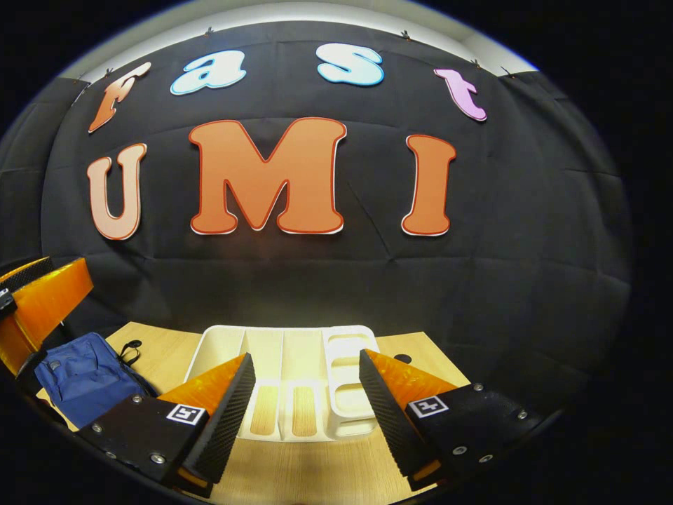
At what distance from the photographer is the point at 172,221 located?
0.49 meters

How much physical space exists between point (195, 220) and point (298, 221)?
0.900ft

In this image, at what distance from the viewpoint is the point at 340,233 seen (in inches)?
22.70

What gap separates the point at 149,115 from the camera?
383 mm

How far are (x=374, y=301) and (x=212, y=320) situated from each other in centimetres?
51.3

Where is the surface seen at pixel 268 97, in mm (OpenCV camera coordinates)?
(-158, -477, 450)

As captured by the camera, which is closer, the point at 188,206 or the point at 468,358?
the point at 188,206

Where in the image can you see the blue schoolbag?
[82,379]

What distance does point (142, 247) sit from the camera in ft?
1.59

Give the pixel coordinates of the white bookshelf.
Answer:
(285,372)

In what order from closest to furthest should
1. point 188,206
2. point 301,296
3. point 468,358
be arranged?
point 188,206
point 301,296
point 468,358

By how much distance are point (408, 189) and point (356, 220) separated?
6.97 inches

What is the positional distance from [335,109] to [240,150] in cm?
27.8

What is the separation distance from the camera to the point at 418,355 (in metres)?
0.61

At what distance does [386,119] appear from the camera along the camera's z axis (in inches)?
20.07

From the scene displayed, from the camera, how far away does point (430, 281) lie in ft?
2.19

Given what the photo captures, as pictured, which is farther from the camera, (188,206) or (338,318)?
(338,318)

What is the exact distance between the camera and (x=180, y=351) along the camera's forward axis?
1.623 ft

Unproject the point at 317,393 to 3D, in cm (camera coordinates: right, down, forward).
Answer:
(-2.7, 37.9, 43.6)
